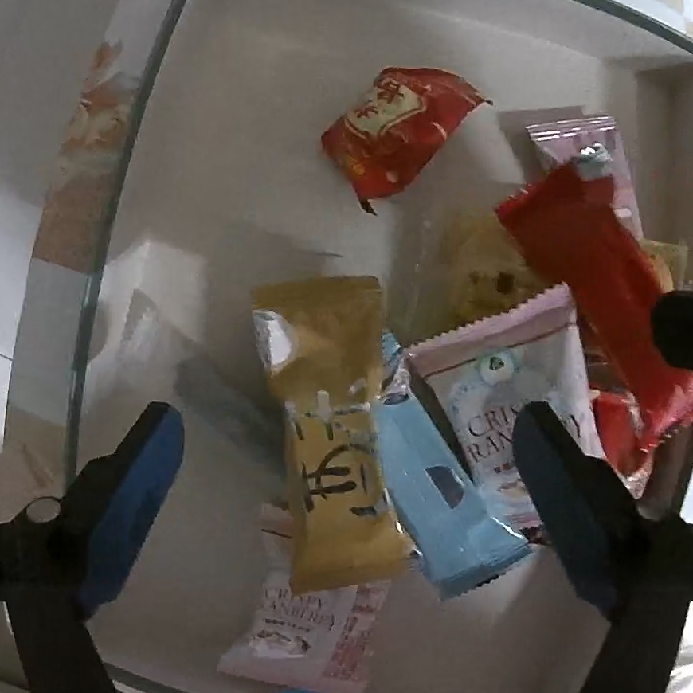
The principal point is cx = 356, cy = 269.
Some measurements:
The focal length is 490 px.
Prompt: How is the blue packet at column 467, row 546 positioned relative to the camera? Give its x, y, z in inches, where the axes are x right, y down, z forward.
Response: (1.6, 3.6, 5.8)

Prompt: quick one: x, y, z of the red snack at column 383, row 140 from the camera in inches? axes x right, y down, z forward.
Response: (0.4, -1.6, 5.4)

